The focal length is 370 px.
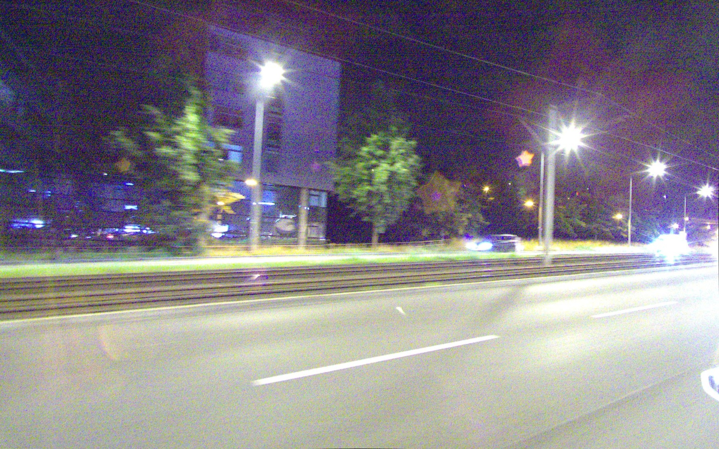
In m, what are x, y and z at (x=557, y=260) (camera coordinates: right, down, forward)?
(9.64, 1.57, 18.17)

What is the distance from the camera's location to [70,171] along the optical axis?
43065 mm

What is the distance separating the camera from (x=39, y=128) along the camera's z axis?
41902mm

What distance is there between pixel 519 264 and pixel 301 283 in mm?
9192

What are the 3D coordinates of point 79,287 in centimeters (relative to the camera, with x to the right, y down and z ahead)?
(-650, 134, 848)

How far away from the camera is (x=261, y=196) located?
3853 cm

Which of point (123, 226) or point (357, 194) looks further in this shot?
point (123, 226)

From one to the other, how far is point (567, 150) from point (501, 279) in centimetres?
5494

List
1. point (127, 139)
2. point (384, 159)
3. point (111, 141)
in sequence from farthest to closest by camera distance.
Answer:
point (384, 159)
point (111, 141)
point (127, 139)

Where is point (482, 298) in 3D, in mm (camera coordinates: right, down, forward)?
(2470, 1421, 7609)

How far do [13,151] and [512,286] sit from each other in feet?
155

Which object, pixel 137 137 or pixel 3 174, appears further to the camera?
pixel 3 174

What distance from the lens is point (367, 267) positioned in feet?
43.2

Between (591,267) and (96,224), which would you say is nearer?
(591,267)

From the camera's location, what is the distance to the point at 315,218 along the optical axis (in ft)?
136

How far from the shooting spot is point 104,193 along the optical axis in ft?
162

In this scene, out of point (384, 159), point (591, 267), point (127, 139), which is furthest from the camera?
point (384, 159)

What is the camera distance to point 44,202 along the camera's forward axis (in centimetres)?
3401

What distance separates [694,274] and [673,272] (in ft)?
2.24

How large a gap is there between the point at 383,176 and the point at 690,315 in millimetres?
21998

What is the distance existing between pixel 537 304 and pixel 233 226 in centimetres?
3431

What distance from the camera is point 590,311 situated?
6612 mm

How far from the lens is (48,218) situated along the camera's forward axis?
3402cm
